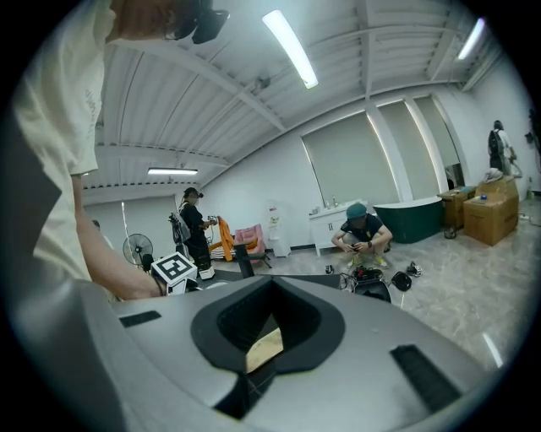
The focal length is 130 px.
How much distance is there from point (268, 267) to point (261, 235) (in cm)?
71.8

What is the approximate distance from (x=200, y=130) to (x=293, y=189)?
94.81 inches

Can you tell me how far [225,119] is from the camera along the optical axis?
2021 mm

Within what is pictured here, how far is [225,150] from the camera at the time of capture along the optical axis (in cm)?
315.0

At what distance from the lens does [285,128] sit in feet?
8.350

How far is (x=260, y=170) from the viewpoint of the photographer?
3.368 meters

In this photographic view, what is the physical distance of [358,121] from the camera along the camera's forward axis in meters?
2.070

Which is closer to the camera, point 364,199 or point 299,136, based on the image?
point 364,199

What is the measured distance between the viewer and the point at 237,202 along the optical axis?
3.927 meters

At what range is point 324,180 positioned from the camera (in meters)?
2.679

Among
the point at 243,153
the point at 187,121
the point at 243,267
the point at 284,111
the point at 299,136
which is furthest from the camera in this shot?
the point at 243,153

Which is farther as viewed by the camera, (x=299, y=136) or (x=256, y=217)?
(x=256, y=217)

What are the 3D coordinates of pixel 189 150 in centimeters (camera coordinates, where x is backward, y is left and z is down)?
(-246.7, 186.1, -143.4)

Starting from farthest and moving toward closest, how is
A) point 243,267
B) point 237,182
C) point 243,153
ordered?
point 237,182 > point 243,153 > point 243,267

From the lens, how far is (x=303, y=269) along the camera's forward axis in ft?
6.593

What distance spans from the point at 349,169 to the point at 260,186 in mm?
2226

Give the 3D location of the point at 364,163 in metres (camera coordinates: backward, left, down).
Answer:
(-2.188, -1.961, -1.030)

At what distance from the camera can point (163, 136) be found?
175.2cm

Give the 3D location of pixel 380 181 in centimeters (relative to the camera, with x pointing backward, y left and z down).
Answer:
(-207.5, -225.5, -63.1)

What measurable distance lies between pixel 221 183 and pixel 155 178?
2.146 metres

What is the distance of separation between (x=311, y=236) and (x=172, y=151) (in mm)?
3768

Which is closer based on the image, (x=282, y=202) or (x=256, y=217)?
(x=282, y=202)

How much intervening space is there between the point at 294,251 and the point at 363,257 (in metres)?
1.733
